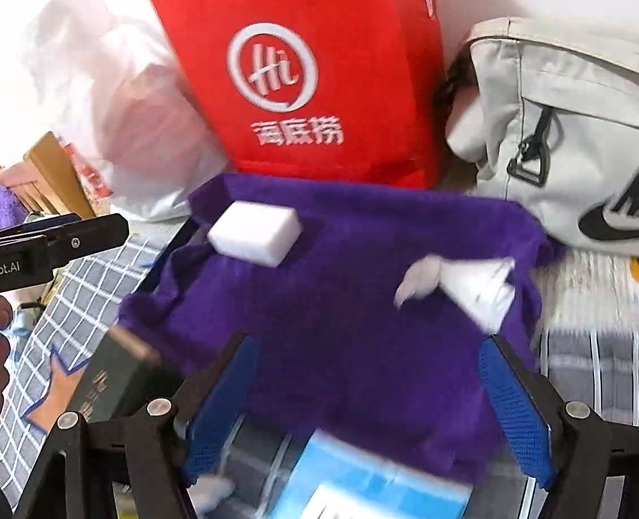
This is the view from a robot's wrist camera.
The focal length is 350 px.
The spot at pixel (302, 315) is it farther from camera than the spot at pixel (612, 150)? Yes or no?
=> Yes.
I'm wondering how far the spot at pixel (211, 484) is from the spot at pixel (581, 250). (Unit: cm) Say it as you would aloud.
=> Thirty-five centimetres.
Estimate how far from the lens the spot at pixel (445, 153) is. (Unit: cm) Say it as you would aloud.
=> Thirty-two centimetres.
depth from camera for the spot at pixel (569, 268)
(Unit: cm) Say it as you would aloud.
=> Twenty-three centimetres.
